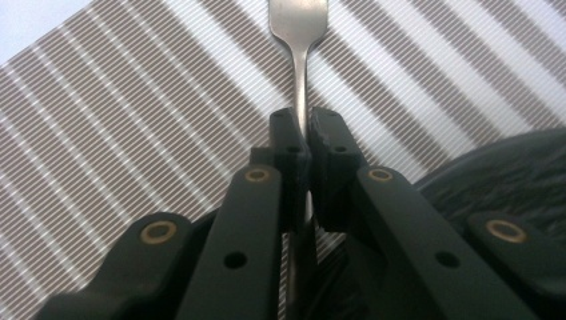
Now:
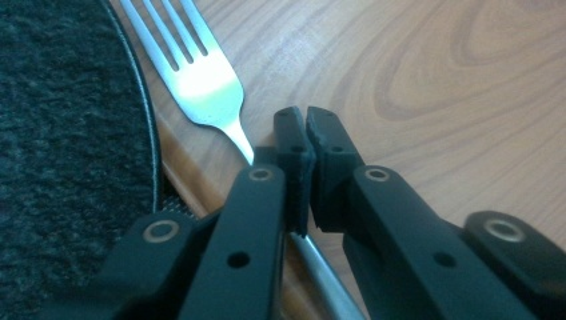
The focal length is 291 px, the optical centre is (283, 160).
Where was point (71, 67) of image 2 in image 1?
out of view
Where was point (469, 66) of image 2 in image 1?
out of view
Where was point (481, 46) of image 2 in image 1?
out of view
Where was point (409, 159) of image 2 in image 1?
out of view
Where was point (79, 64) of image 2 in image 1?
out of view
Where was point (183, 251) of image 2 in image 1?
on the gripper
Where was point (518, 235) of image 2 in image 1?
on the gripper
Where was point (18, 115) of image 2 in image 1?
out of view
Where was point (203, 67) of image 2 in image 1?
out of view
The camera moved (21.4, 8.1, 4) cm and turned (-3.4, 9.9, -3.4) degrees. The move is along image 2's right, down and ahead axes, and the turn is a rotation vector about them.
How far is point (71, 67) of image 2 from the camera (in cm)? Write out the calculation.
In image 1: out of view, so can't triangulate
Estimated depth ≈ 8.3 cm
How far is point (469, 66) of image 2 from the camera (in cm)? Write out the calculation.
In image 1: out of view, so can't triangulate
Estimated depth ≈ 13.0 cm
